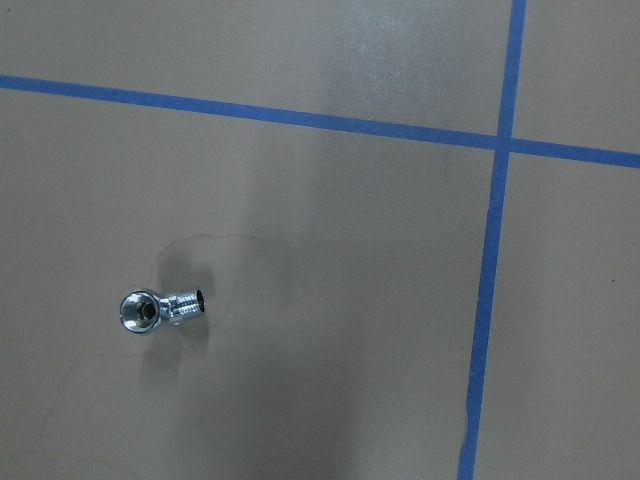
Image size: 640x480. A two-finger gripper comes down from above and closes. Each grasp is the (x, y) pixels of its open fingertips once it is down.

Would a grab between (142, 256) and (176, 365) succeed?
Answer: Yes

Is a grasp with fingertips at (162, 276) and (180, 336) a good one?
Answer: Yes

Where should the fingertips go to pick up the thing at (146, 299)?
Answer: [[165, 269], [179, 343]]

